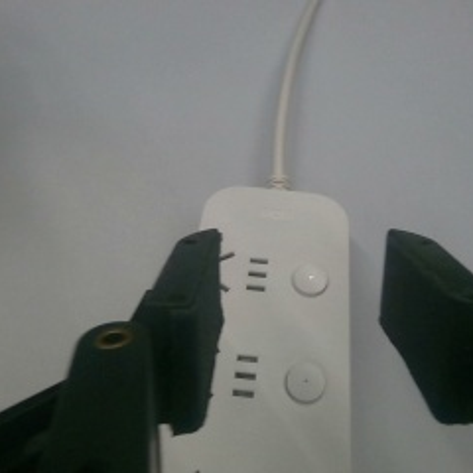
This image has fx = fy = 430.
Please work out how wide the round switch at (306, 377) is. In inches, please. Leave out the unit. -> 0.5
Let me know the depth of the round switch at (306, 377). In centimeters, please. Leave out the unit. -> 15.7
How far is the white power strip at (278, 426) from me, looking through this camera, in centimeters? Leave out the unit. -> 14.9
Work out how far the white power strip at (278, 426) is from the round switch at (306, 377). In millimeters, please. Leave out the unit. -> 20
